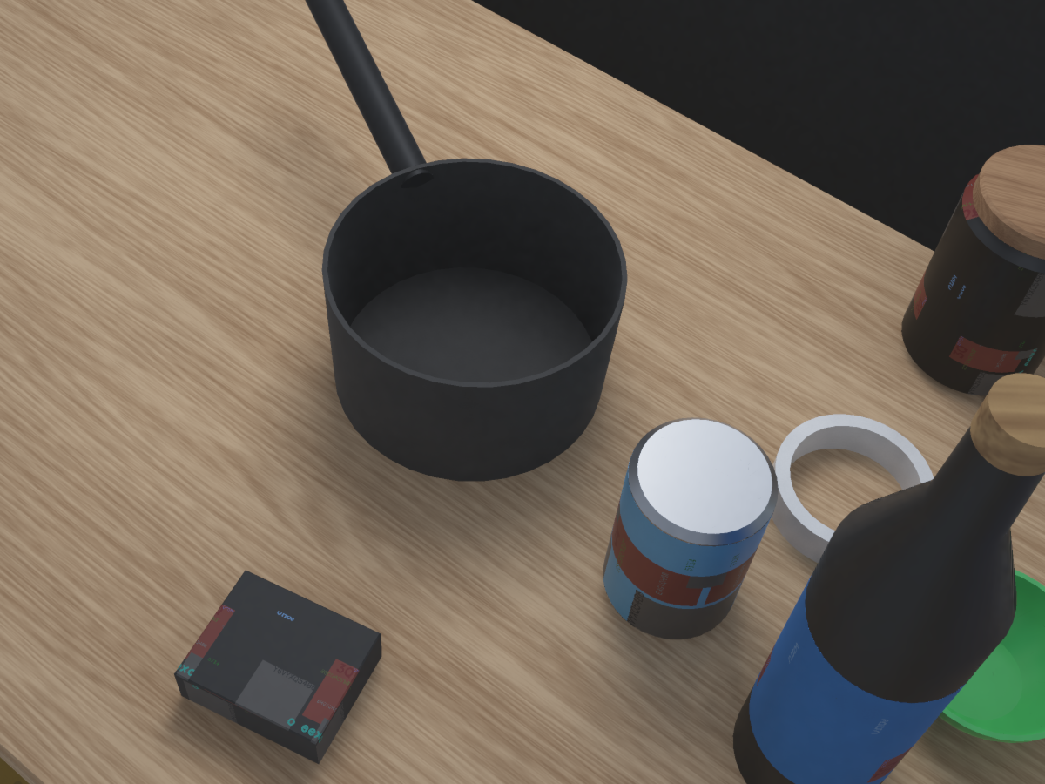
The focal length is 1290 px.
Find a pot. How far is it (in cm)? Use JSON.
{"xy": [463, 298], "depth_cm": 82.3}
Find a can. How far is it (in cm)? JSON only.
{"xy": [687, 526], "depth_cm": 61.1}
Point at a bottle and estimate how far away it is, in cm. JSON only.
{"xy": [899, 609], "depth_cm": 48.6}
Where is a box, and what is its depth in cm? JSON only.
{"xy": [279, 665], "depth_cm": 64.1}
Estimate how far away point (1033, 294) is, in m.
0.727
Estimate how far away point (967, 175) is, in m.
1.103
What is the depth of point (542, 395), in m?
0.690
